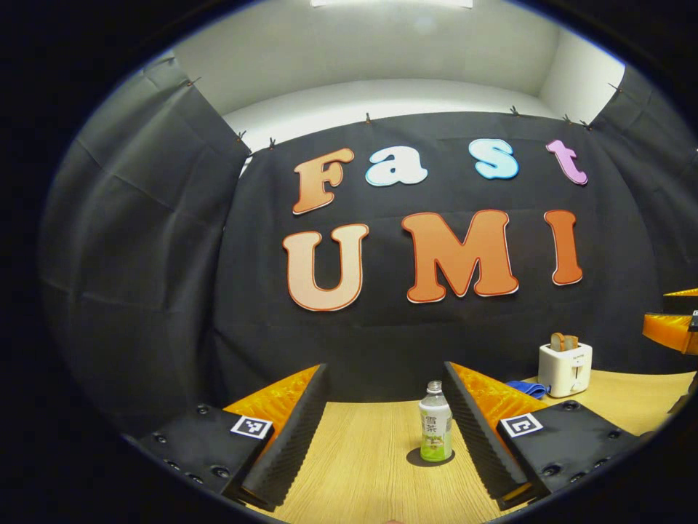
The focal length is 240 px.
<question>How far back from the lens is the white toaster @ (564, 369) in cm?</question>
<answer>31.3 centimetres</answer>
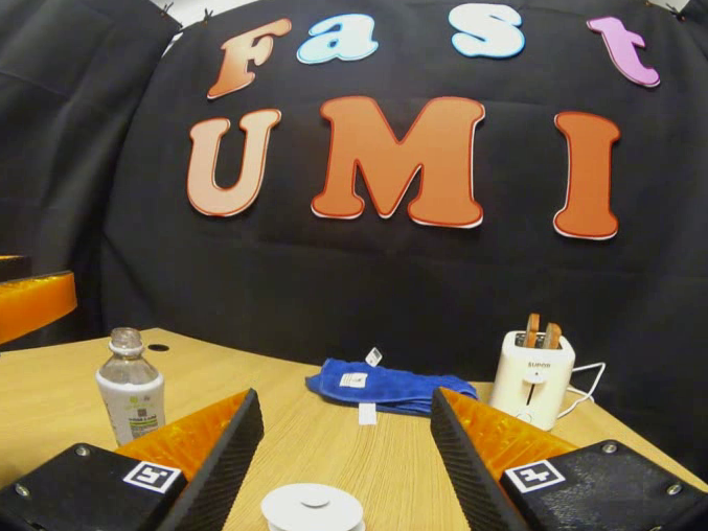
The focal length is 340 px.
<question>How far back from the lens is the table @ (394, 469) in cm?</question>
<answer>36.5 centimetres</answer>
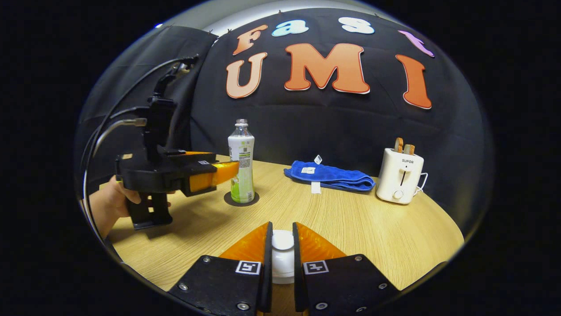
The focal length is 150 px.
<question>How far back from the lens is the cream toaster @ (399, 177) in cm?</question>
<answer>28.9 centimetres</answer>
